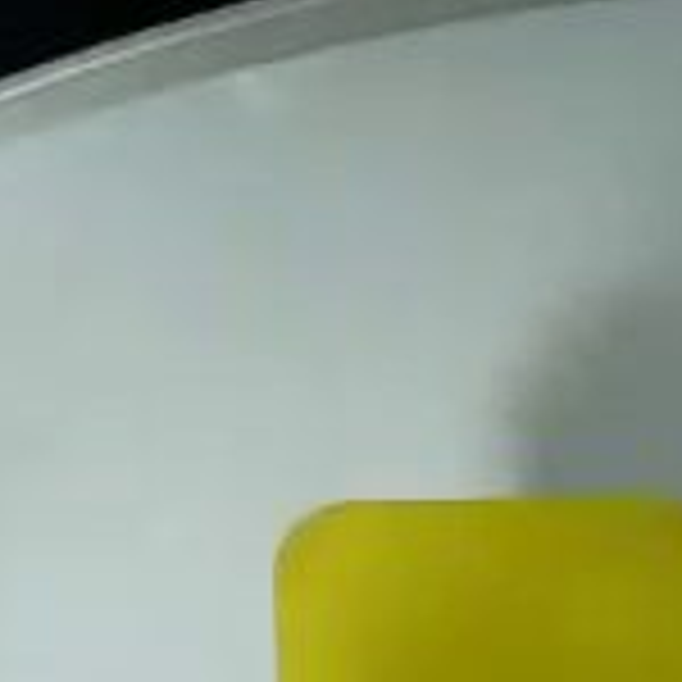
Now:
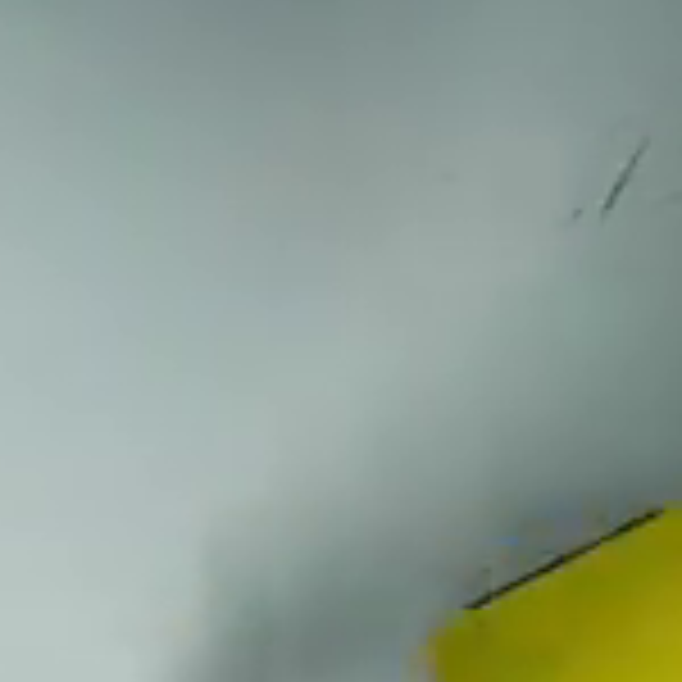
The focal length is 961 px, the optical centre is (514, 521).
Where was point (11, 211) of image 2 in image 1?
out of view
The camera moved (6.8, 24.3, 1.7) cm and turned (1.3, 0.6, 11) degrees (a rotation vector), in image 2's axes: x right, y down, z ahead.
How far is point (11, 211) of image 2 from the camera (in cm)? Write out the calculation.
Match in image 1: out of view, so can't triangulate
Estimated depth ~ 16.1 cm
